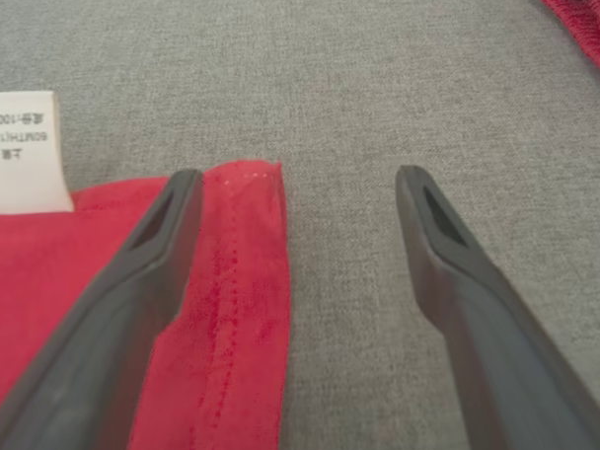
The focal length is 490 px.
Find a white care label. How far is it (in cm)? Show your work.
Position in the image: (11, 118)
Edge pixels: (10, 91), (22, 213)
Size in the image = √((22 - 10)² + (213 - 91)²) = 123 px
Physical size ≈ 3.3 cm
Depth = focal length × physical size / size in the image = 490 × 3.3 / 123 = 13.1 cm
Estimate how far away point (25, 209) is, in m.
0.131
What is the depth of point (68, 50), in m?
0.202
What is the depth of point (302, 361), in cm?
11.5
